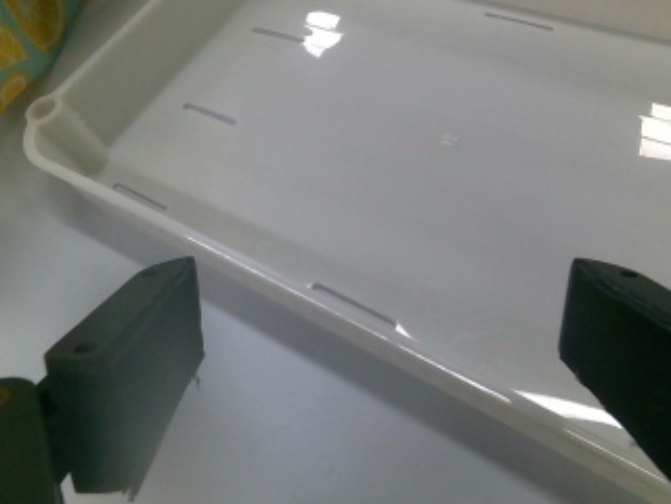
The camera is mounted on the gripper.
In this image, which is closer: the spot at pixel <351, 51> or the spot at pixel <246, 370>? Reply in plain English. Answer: The spot at pixel <246, 370> sits closer.
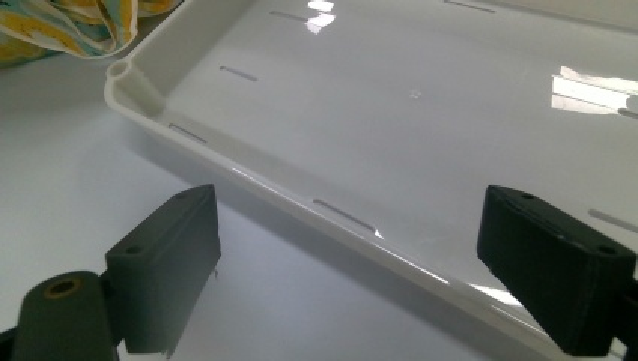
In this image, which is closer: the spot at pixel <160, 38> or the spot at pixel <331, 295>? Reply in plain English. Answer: The spot at pixel <331, 295> sits closer.
